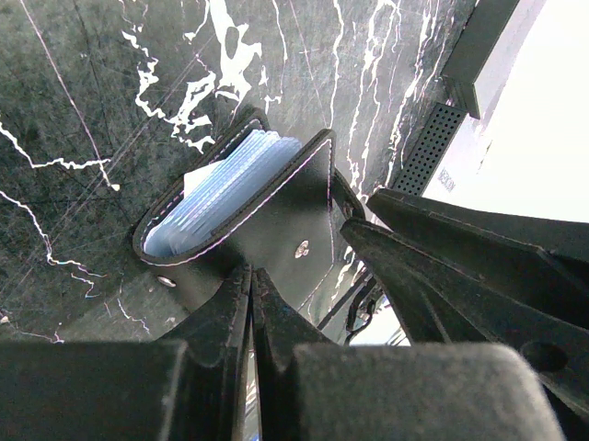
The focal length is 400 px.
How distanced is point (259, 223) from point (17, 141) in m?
0.07

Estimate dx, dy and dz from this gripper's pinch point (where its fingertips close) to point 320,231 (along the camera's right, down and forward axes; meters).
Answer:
(0.029, -0.014, 0.032)

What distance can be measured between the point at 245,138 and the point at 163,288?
6.7cm

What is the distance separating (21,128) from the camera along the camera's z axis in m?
0.08

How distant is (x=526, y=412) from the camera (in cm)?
3.2

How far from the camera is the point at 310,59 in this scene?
16.4 cm

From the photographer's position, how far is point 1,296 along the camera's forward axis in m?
0.10

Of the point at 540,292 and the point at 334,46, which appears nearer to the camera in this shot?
the point at 540,292

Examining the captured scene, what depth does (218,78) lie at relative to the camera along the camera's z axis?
127 mm

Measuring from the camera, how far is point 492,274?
143mm

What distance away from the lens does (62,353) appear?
0.103 ft

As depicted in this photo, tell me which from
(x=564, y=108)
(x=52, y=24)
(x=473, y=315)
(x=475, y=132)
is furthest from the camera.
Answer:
(x=564, y=108)

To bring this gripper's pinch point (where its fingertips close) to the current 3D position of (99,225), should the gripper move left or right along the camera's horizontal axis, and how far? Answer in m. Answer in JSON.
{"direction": "left", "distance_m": 0.041}

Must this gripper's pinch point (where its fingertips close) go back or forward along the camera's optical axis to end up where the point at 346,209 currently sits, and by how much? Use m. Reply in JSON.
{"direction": "forward", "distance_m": 0.023}

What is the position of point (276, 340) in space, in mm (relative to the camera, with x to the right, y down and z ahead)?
(-4, 24, 79)

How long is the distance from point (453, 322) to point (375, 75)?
139 mm

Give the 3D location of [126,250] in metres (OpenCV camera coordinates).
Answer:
(-0.056, 0.010, 0.129)

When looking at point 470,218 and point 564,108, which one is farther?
point 564,108

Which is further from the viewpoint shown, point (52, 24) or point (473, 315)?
point (473, 315)

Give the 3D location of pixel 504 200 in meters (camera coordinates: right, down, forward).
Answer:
(0.352, -0.033, 0.705)

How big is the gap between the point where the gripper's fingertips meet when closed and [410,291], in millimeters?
61

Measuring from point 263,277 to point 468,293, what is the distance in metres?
0.06

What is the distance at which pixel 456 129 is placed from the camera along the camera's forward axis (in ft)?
1.10

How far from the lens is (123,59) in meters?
0.10

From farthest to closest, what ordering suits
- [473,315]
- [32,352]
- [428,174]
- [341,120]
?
[428,174]
[341,120]
[473,315]
[32,352]

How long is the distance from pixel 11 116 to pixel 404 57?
21.6cm
